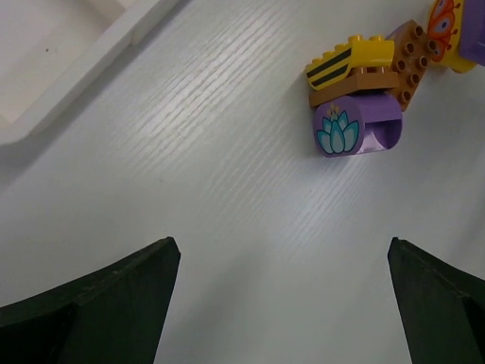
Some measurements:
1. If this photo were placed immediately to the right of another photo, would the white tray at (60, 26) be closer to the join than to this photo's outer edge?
yes
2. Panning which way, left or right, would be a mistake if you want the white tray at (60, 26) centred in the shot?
right
